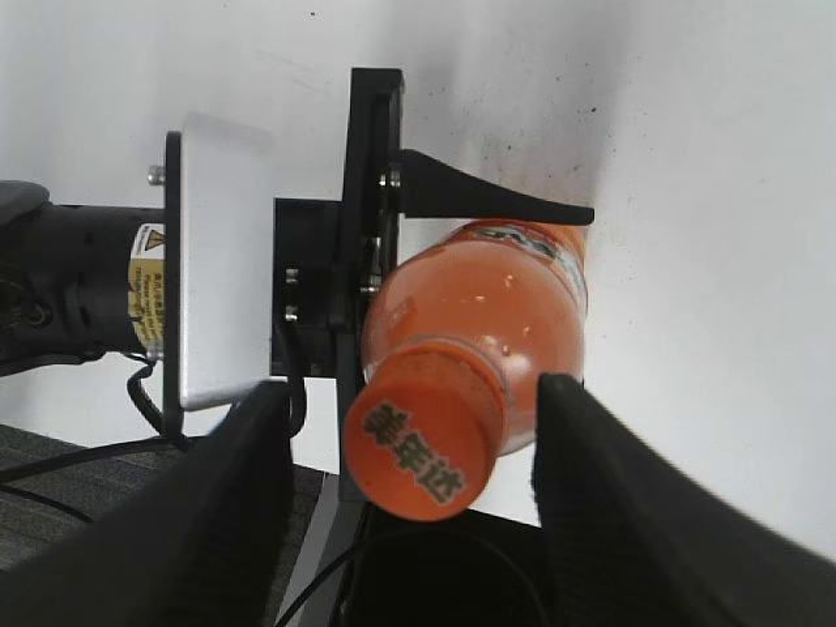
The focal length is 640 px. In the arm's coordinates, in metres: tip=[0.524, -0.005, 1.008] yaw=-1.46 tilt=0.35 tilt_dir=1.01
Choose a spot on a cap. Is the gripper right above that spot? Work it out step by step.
Cap: pixel (421, 446)
Spot straight below the gripper: (415, 424)
Offset right in the picture ≈ 0.003 m
Offset up in the picture ≈ 0.000 m
Picture right, in the arm's axes = (cos(yaw), sin(yaw)) = (cos(-1.46), sin(-1.46)) = (0.111, -0.994)
Picture up, in the arm's axes = (-sin(yaw), cos(yaw)) = (0.994, 0.111)
Move = offset right × picture right + offset up × picture up = 0.003 × (0.111, -0.994) + 0.000 × (0.994, 0.111) = (0.000, -0.003) m
Target = tip + move = (0.524, -0.005) + (0.000, -0.003) = (0.524, -0.008) m
Distance to move = √(0.000² + (-0.003)²) = 0.003 m
Lined up (within 0.02 m)? 0.003 < 0.02, so yes
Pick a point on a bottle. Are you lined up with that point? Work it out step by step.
Bottle: pixel (502, 306)
Spot straight below the gripper: (415, 424)
Offset right in the picture ≈ 0.012 m
Offset up in the picture ≈ 0.016 m
Picture right, in the arm's axes = (cos(yaw), sin(yaw)) = (cos(-1.46), sin(-1.46)) = (0.111, -0.994)
Picture up, in the arm's axes = (-sin(yaw), cos(yaw)) = (0.994, 0.111)
Move = offset right × picture right + offset up × picture up = 0.012 × (0.111, -0.994) + 0.016 × (0.994, 0.111) = (0.017, -0.010) m
Target = tip + move = (0.524, -0.005) + (0.017, -0.010) = (0.541, -0.015) m
Distance to move = √(0.017² + (-0.010)²) = 0.01972 m
Lined up (within 0.02 m)? 0.01972 < 0.02, so yes
